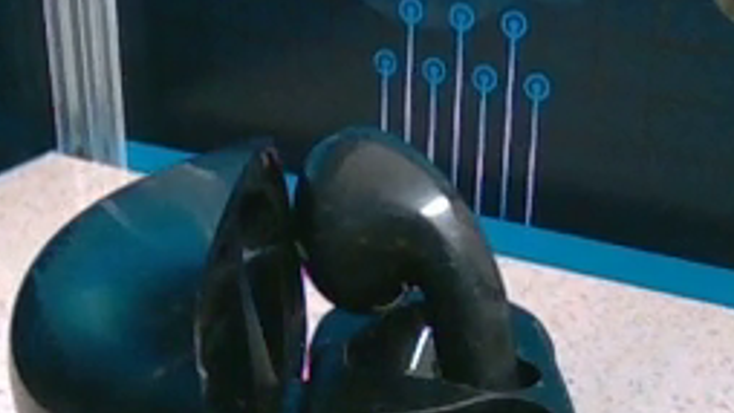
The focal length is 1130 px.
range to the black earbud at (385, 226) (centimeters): 9
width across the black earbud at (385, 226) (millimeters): 12
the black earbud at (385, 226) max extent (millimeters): 23
